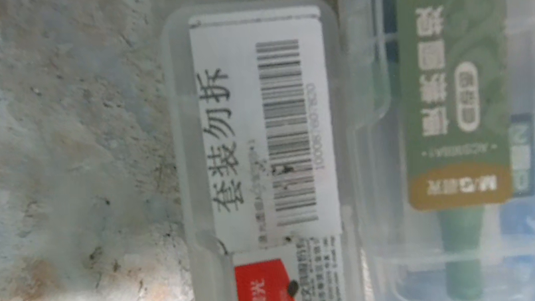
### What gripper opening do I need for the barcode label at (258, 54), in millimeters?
31

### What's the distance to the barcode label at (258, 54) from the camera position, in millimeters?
101

